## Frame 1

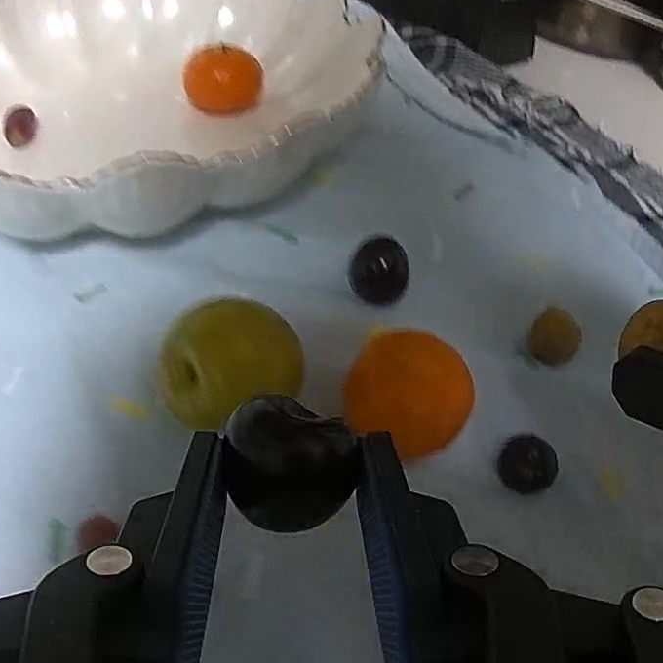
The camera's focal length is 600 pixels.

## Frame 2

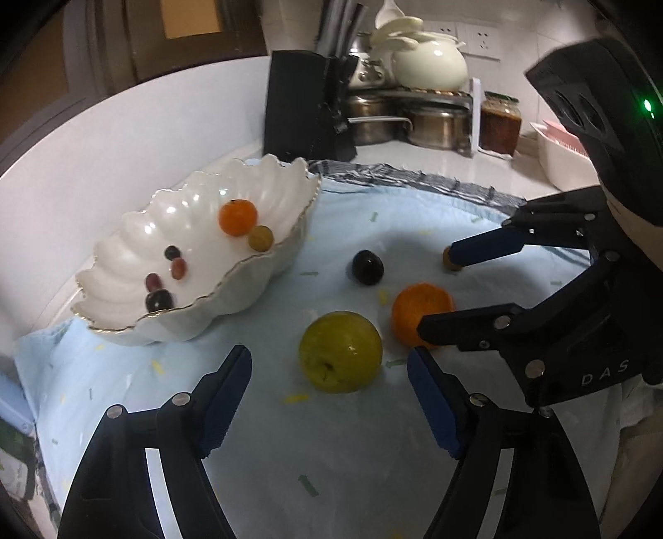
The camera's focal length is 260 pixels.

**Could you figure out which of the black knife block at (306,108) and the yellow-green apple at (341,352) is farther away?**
black knife block

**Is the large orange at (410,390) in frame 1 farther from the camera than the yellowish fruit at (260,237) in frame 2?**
no

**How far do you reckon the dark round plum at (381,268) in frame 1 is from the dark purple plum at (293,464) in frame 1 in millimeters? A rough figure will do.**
146

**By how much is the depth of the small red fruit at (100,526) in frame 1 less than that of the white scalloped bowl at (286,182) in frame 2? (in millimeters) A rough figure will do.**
102

